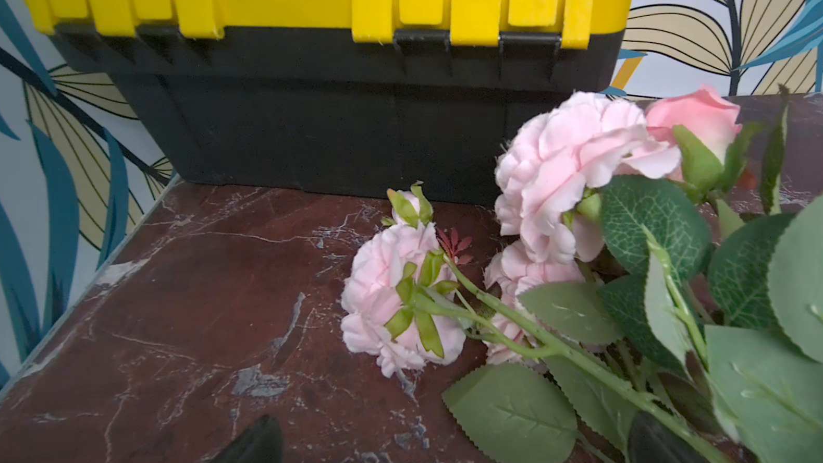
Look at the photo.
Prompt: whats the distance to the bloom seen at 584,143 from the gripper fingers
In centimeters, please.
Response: 10.3 cm

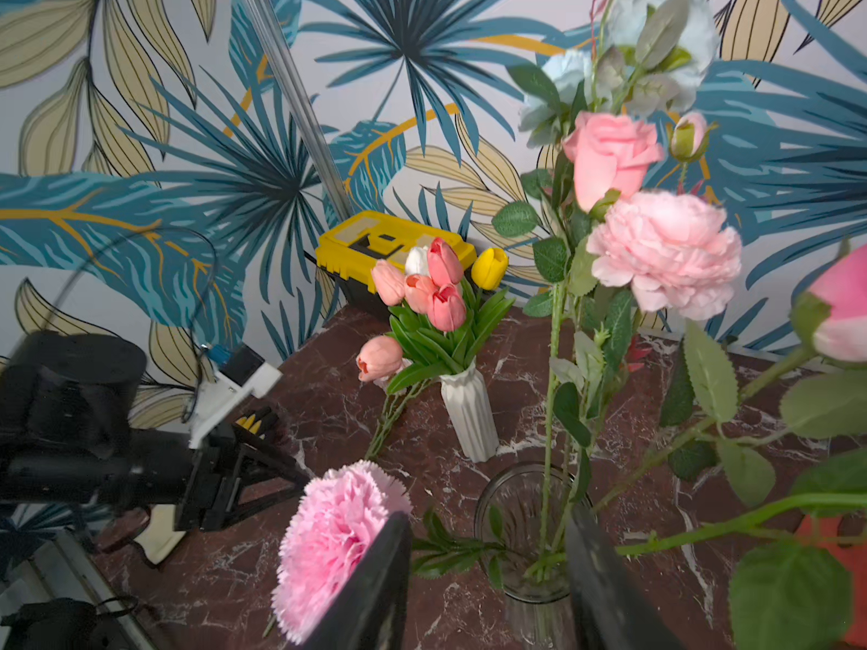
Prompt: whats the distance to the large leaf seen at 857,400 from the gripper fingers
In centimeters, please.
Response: 14.7 cm

